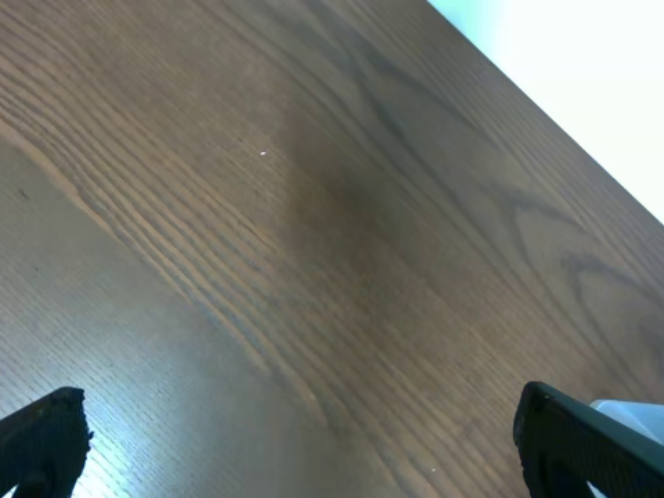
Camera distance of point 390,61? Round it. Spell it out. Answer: Forty-two centimetres
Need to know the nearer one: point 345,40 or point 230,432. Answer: Point 230,432
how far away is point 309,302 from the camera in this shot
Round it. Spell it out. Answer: Thirty-seven centimetres
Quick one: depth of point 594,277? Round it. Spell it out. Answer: Forty-five centimetres
